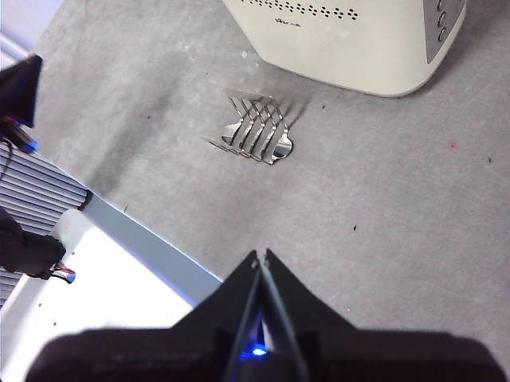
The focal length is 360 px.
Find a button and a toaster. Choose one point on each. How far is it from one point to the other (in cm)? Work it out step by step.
Button: at (441, 20), depth ≈ 34.1 cm
Toaster: at (374, 47), depth ≈ 34.1 cm
Gap in the image plane ≈ 6.8 cm
Depth gap = 34.1 - 34.1 = 0.0 cm
Distance = sqrt(gap in the image plane^2 + depth gap^2) = sqrt(6.8^2 + 0.0^2) = 6.8 cm
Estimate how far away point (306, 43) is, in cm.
39.0
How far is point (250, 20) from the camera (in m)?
0.413
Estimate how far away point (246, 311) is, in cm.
8.9
